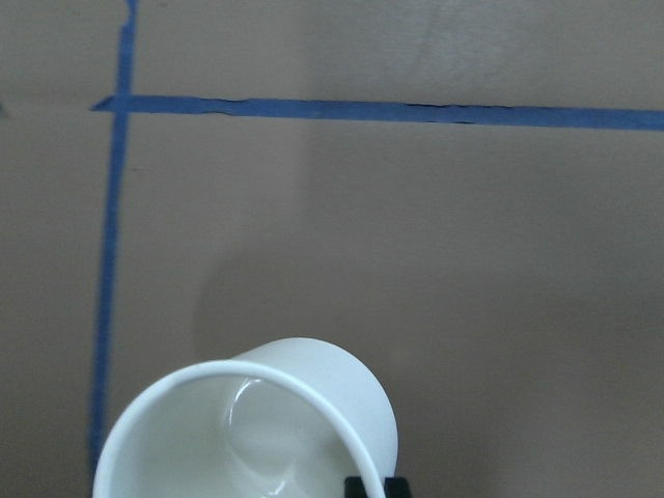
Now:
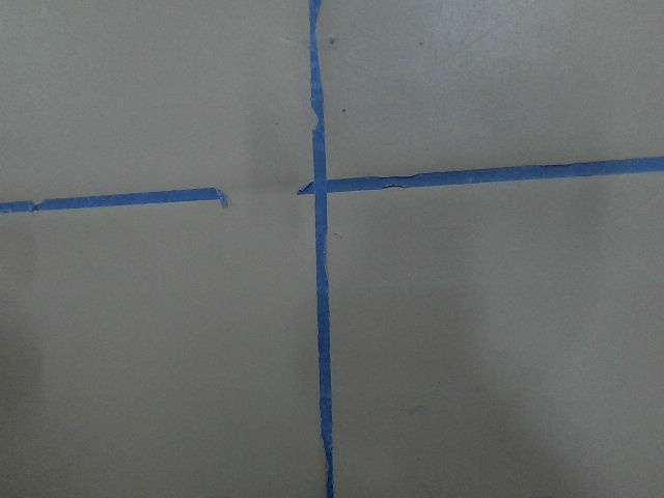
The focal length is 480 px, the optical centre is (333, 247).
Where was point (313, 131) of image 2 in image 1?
[122, 28]
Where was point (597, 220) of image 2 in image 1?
[469, 183]
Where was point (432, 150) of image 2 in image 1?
[271, 69]
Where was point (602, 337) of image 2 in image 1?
[459, 340]
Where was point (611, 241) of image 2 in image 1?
[484, 212]
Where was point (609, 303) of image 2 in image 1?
[473, 295]
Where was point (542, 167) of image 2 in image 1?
[407, 106]
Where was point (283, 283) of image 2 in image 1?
[59, 230]
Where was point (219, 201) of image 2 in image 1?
out of view
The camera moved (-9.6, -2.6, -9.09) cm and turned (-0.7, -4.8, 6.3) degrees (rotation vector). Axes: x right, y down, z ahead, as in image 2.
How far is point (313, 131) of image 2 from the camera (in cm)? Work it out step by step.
Match in image 1: (122, 28)
Lens distortion: small
Without the rotation = (122, 28) rotated by (0.7, 4.8, -6.3) degrees = (145, 50)
Disparity in x = 145 - 313 = -168 px
Pixels from centre = 145 - 333 = -188 px
Depth = (focal length * move right - pixels from centre * move ahead) / disparity = (480 * (-9.6) - (-188) * (-9.09)) / (-168) = (-4608 - 1708.92) / (-168) = -6316.92 / (-168) = 37.6 cm
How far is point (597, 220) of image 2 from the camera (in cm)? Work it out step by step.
Match in image 1: (469, 183)
Lens distortion: small
Without the rotation = (469, 183) rotated by (0.7, 4.8, -6.3) degrees = (505, 158)
Disparity in x = 505 - 597 = -92 px
Pixels from centre = 505 - 333 = 172 px
Depth = (focal length * move right - pixels from centre * move ahead) / disparity = (480 * (-9.6) - 172 * (-9.09)) / (-92) = (-4608 - (-1563.48)) / (-92) = -3044.52 / (-92) = 33.1 cm
